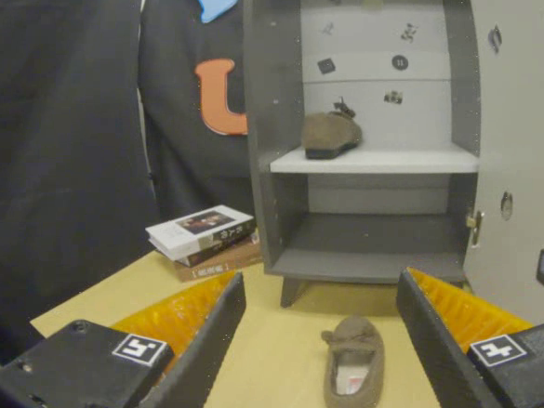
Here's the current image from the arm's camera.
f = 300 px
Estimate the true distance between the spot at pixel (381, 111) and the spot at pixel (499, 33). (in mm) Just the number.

407

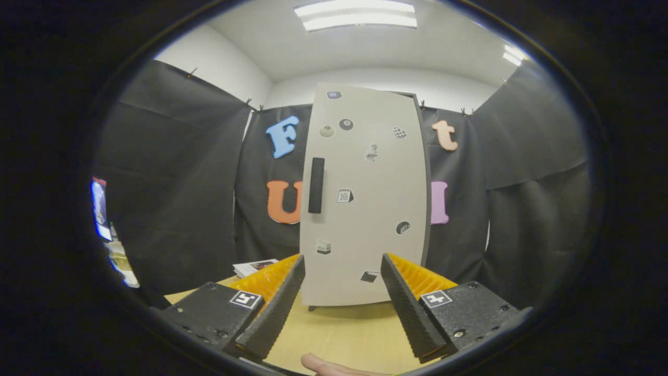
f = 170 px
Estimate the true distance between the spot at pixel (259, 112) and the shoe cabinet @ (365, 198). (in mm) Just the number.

1501

